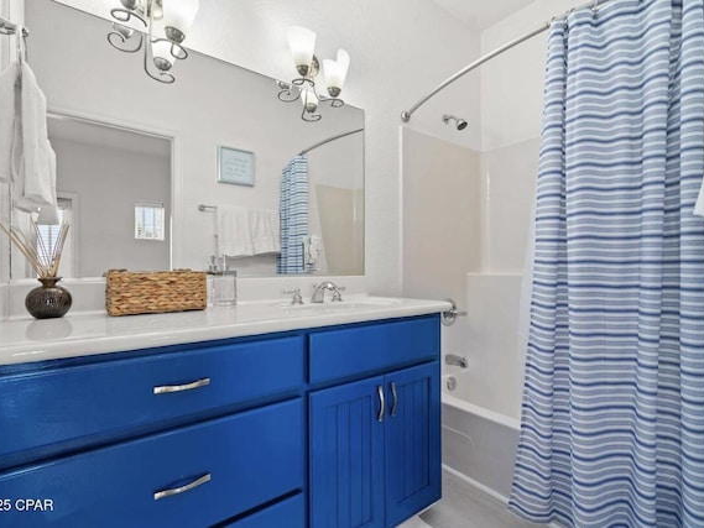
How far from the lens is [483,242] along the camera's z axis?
7.72ft

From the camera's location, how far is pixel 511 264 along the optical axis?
218cm

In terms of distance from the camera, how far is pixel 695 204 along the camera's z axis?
917mm

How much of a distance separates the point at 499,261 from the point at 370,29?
1.51 m

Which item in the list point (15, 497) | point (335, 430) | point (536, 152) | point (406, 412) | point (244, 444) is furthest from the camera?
point (536, 152)

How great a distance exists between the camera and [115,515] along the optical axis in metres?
0.73

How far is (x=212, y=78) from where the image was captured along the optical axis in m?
1.42

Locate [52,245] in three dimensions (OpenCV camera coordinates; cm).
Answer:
(-92, -6, 114)

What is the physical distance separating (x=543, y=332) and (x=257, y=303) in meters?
1.06

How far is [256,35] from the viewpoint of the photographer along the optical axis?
4.98 feet

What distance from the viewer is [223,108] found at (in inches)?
57.0

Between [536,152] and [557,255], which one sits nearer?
[557,255]

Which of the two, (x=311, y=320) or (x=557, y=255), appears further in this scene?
(x=557, y=255)

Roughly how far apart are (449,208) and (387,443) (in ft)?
4.70

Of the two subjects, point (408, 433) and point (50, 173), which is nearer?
point (50, 173)

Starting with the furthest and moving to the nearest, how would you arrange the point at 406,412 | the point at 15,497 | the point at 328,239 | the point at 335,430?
the point at 328,239 → the point at 406,412 → the point at 335,430 → the point at 15,497

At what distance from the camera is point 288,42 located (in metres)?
1.59

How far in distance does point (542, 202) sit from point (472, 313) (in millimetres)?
1135

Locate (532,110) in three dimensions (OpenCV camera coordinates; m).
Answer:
(1.07, -0.90, 2.10)

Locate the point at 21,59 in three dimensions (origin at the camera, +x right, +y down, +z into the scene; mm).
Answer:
(-818, -507, 918)

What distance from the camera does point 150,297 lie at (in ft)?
3.68

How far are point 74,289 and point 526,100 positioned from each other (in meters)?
2.40

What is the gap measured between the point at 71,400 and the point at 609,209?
147 centimetres
